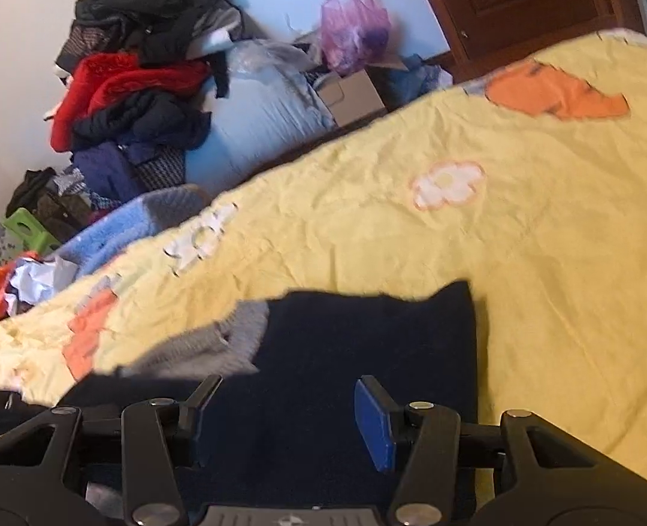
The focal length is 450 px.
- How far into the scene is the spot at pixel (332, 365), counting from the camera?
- Roughly 0.280 m.
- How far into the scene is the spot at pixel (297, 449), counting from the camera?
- Roughly 0.239 m.
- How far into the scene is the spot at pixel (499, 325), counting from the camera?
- Roughly 0.240 m.
